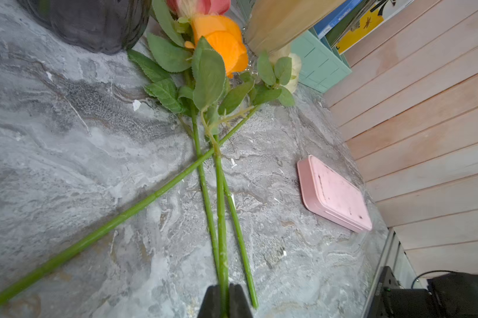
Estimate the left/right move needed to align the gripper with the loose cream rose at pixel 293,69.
right: 0.129 metres

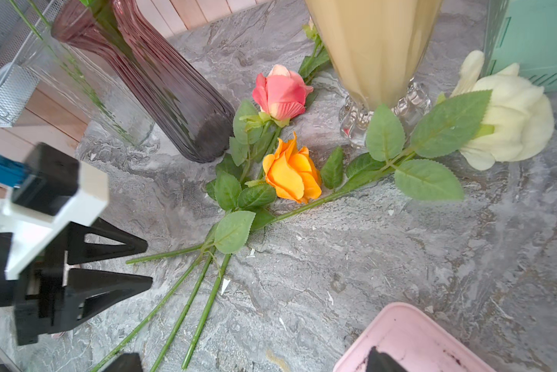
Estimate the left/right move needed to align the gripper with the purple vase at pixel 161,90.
left: 0.116 metres

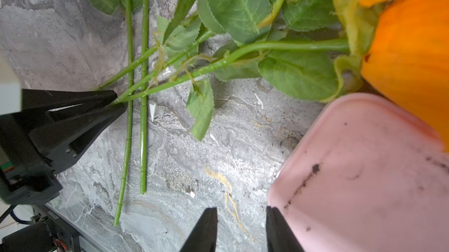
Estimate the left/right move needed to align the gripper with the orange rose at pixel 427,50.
right: 0.059 metres

